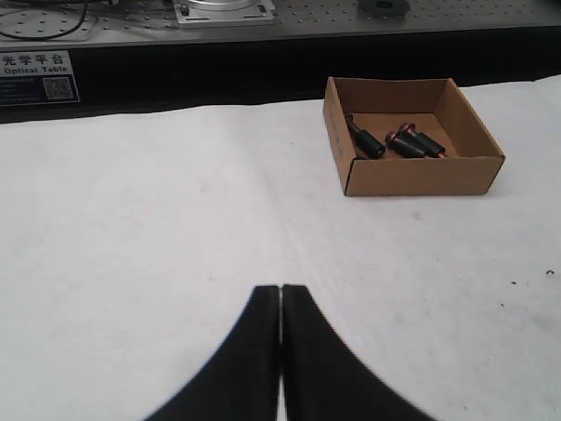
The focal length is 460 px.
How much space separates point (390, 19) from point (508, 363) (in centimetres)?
47.3

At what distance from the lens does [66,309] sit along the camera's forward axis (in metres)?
0.35

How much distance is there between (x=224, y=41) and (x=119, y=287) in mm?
332

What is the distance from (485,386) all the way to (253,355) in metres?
0.30

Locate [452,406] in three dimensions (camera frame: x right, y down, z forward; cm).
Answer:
(11.6, 13.2, 31.8)

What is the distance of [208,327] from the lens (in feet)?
1.13

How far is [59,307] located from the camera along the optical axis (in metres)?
0.35

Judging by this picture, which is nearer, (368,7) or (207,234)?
(207,234)

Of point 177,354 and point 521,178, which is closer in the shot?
point 177,354

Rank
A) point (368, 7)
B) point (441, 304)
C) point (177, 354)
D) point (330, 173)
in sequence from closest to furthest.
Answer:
point (177, 354)
point (441, 304)
point (330, 173)
point (368, 7)

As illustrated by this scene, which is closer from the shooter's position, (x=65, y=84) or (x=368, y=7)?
(x=65, y=84)

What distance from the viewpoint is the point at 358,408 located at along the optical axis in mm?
67

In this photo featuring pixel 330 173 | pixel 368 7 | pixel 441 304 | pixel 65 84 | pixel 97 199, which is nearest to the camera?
pixel 441 304

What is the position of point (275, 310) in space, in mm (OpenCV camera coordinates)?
(-1, 22, 101)

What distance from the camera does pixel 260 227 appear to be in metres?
0.42

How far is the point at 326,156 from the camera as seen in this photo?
1.634 ft

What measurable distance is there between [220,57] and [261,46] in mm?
53

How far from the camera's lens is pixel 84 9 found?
571 mm

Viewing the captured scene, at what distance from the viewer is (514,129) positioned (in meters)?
0.56

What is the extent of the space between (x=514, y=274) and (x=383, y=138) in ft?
0.66

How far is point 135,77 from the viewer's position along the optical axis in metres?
0.55

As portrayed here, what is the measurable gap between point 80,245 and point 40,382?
0.12 m

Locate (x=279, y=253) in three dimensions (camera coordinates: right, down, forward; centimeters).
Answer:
(-0.1, 3.7, 40.0)
